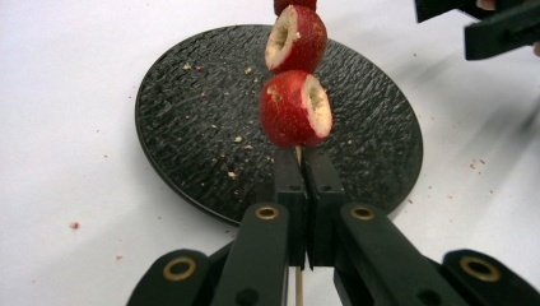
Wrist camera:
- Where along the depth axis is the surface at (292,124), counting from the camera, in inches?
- approximately 3.9 in
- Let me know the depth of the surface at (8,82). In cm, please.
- approximately 20.6 cm
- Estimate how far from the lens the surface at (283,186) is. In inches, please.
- approximately 3.2 in
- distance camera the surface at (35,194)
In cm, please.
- approximately 16.0 cm
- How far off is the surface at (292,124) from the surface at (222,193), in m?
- approximately 0.076 m
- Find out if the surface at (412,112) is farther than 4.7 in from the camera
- yes
